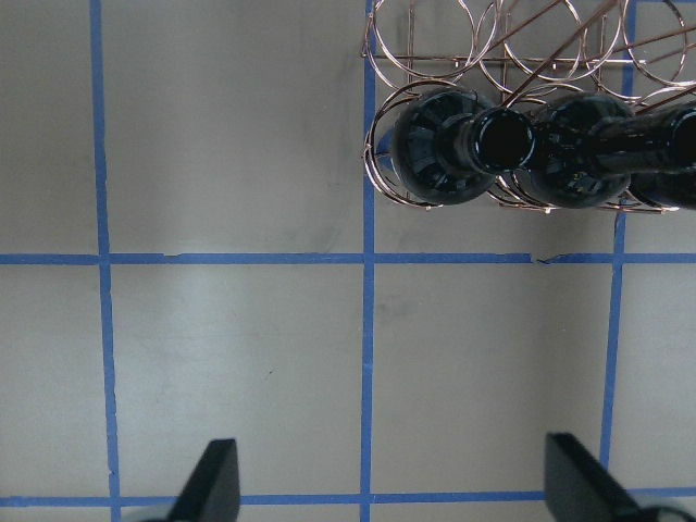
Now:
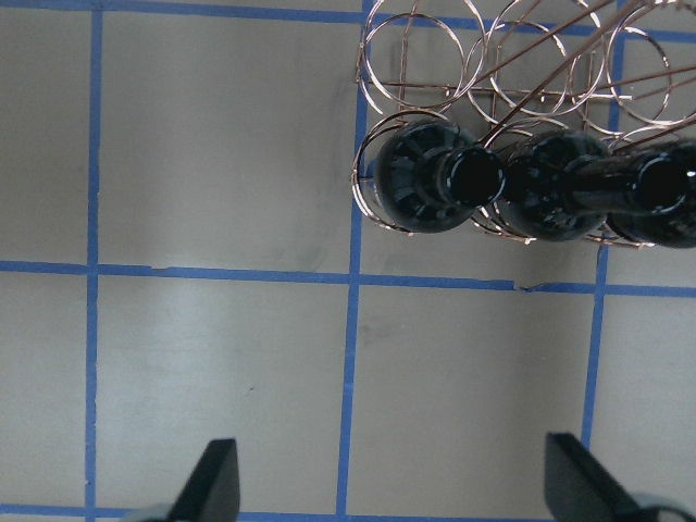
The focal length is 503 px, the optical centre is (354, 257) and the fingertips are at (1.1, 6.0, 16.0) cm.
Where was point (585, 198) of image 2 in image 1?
[611, 161]
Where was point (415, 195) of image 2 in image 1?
[436, 165]
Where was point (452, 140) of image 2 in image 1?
[471, 107]
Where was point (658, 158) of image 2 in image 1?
[692, 112]
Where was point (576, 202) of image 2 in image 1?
[601, 166]
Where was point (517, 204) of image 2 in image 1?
[538, 172]
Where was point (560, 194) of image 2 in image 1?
[585, 158]
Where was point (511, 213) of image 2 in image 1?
[532, 181]
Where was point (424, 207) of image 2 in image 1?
[445, 176]
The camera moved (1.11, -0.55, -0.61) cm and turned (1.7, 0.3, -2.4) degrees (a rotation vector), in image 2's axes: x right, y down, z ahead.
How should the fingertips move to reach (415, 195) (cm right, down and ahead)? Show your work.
Match in image 1: (436, 165)
Lens distortion: small
Corrected for the turn = (436, 165) rotated by (-1.7, -0.3, 2.4) degrees = (436, 184)
Disparity in x = 436 - 415 = 21 px
Pixels from centre = 436 - 354 = 82 px
Depth = (focal length · move right - pixels from centre · move ahead) / disparity = (503 · 1.11 - 82 · (-0.61)) / 21 = (558.33 - (-50.02)) / 21 = 608.35 / 21 = 29.0 cm
Right of the camera = (x - centre x) · depth / focal length = (415 - 354) · 29.0 / 503 = 3.5 cm
Down from the camera = (y - centre y) · depth / focal length = (195 - 257) · 29.0 / 503 = -3.6 cm
From the fingertips = (right, down, depth) - fingertips = (3.5, -3.6, 29.0) - (1.1, 6.0, 16.0) = (2.4, -9.6, 13.0) cm
Would closing now pinch that exact spot? no
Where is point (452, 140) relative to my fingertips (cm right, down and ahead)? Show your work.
Match in image 1: (471, 107)
Lens distortion: small
Corrected for the turn = (471, 107) rotated by (-1.7, -0.3, 2.4) degrees = (473, 128)
Disparity in x = 473 - 452 = 21 px
Pixels from centre = 473 - 354 = 119 px
Depth = (focal length · move right - pixels from centre · move ahead) / disparity = (503 · 1.11 - 119 · (-0.61)) / 21 = (558.33 - (-72.59)) / 21 = 630.92 / 21 = 30.0 cm
Right of the camera = (x - centre x) · depth / focal length = (452 - 354) · 30.0 / 503 = 5.8 cm
Down from the camera = (y - centre y) · depth / focal length = (140 - 257) · 30.0 / 503 = -7.0 cm
From the fingertips = (right, down, depth) - fingertips = (5.8, -7.0, 30.0) - (1.1, 6.0, 16.0) = (4.7, -13.0, 14.0) cm
Would closing now pinch that exact spot? no
